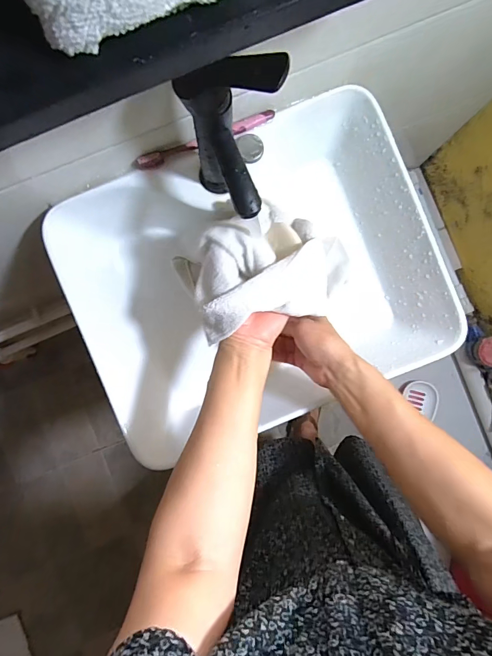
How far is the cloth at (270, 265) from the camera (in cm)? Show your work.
Edge pixels: (196, 304), (338, 240)
Physical span across the view ≈ 17.8 cm
Span in pixels = √((338 − 196)² + (304 − 240)²) = 156 px
Focal length ≈ 380 px
Depth = focal length × physical span ÷ span in pixels = 380 × 17.8 ÷ 156 = 43.4 cm
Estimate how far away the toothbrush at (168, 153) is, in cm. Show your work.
Edge pixels: (134, 166), (274, 117)
Physical span across the view ≈ 18.9 cm
Span in pixels = √((274 − 134)² + (166 − 117)²) = 148 px
Depth = focal length × physical span ÷ span in pixels = 380 × 18.9 ÷ 148 = 48.5 cm
